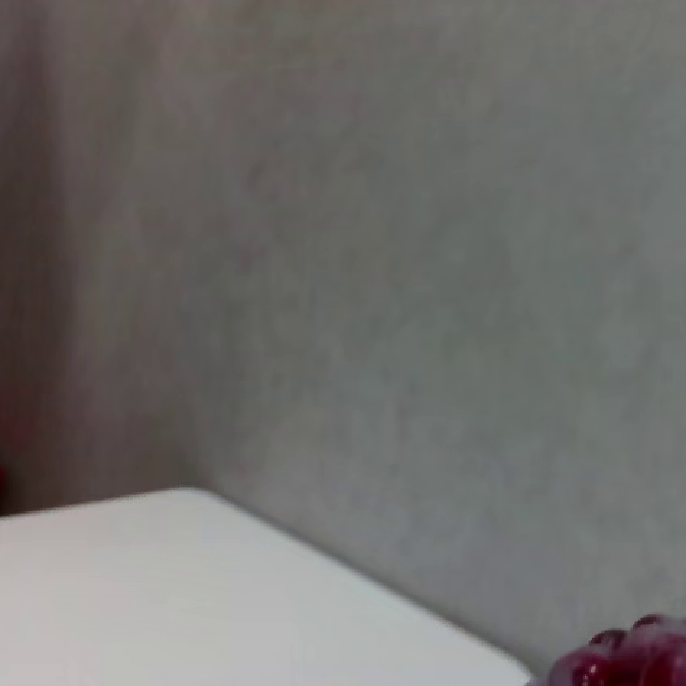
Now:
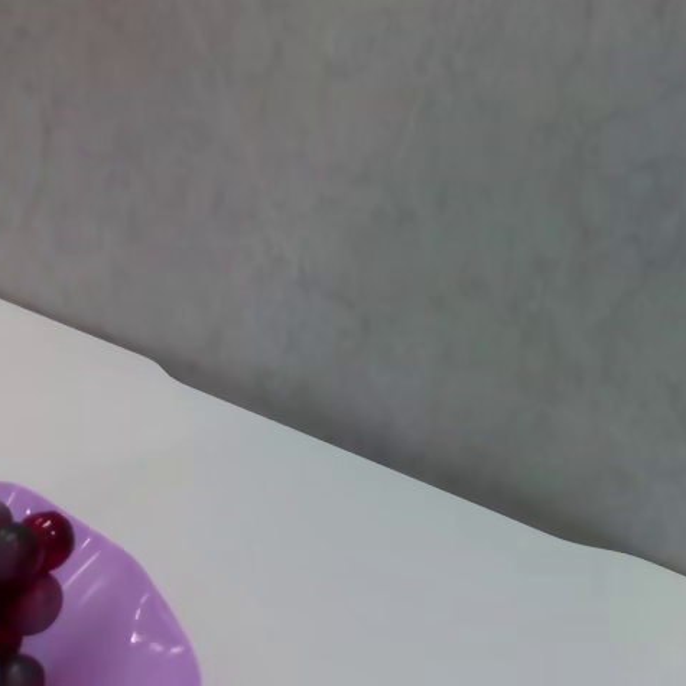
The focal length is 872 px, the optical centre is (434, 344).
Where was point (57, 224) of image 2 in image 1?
[394, 517]
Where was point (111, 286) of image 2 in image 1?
[449, 587]
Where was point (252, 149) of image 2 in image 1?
[604, 465]
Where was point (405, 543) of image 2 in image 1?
out of view
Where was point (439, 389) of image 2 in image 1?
out of view
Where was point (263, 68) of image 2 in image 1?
[617, 384]
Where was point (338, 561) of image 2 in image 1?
out of view
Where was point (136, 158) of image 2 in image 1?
[476, 461]
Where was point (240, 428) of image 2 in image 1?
out of view
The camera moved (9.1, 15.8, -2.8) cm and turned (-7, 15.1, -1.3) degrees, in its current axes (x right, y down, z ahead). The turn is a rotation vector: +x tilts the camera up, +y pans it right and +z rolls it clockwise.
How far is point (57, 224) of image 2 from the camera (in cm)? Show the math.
Match in image 1: (394, 517)
Lens distortion: small
With the camera's turn undone = (394, 517) rotated by (7, -15.1, 1.3) degrees = (155, 410)
Parallax in y = 410 − 224 = 186 px
Pixels from centre = 410 − 344 = 66 px
Depth = (focal length × move down − pixels from centre × move ahead) ÷ parallax = (872 × 15.8 − 66 × (-2.8)) ÷ 186 = (13777.6 − (-184.8)) ÷ 186 = 13962.4 ÷ 186 = 75.1 cm
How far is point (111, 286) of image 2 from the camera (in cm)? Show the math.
Match in image 1: (449, 587)
Lens distortion: small
With the camera's turn undone = (449, 587) rotated by (7, -15.1, 1.3) degrees = (213, 478)
Parallax in y = 478 − 286 = 192 px
Pixels from centre = 478 − 344 = 134 px
Depth = (focal length × move down − pixels from centre × move ahead) ÷ parallax = (872 × 15.8 − 134 × (-2.8)) ÷ 192 = (13777.6 − (-375.2)) ÷ 192 = 14152.8 ÷ 192 = 73.7 cm
